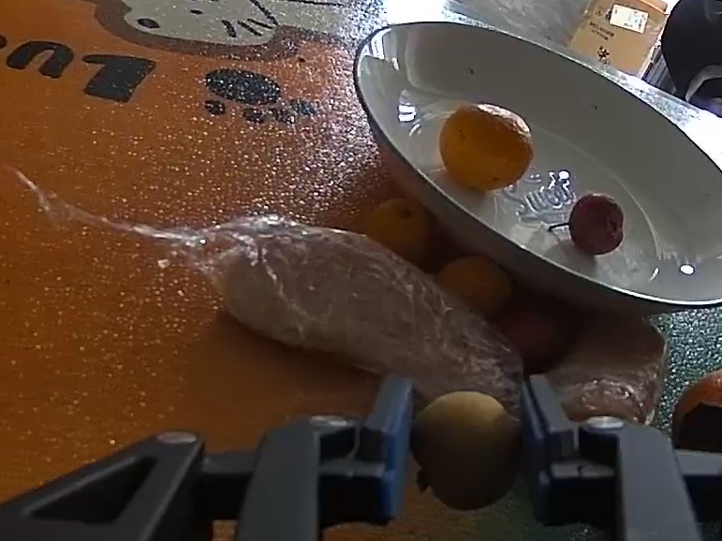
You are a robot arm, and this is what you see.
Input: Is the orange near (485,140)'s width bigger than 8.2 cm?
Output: no
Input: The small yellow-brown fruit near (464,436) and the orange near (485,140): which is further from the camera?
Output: the orange
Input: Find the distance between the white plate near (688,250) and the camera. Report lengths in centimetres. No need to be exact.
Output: 32 cm
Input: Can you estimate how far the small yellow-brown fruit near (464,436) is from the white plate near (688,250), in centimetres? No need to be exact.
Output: 22 cm
